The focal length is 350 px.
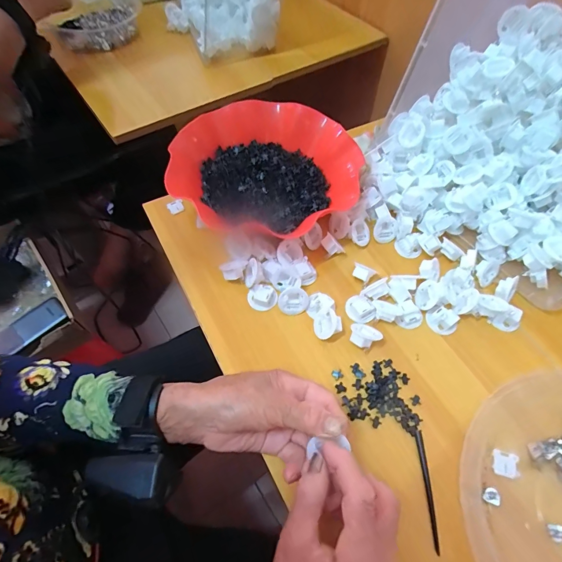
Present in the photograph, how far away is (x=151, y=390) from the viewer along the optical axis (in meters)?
0.277

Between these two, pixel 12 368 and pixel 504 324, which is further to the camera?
pixel 504 324

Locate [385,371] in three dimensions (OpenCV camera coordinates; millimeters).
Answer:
(103, 89, 341)

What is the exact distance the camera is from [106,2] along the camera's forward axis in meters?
0.558

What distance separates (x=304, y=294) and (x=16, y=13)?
1.561 feet

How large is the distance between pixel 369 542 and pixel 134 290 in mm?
760

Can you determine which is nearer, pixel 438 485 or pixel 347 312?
pixel 438 485

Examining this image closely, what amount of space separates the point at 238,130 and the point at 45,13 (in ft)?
1.067

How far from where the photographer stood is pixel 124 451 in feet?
0.875

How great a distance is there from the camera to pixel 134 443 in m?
0.270

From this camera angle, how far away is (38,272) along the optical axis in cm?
58.5

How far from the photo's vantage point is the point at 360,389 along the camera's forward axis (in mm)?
332

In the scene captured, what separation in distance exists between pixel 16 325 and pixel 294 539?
1.660 ft

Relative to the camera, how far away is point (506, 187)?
1.258 ft

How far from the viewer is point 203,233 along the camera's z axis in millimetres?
421

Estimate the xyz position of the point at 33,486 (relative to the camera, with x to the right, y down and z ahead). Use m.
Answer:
(-0.212, 0.176, 0.296)

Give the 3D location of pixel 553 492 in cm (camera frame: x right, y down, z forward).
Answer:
(22.8, 17.7, 28.9)

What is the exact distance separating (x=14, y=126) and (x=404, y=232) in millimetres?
558

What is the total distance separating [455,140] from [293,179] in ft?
0.630

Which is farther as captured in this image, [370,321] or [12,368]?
[370,321]

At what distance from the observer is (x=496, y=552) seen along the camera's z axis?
0.268 meters
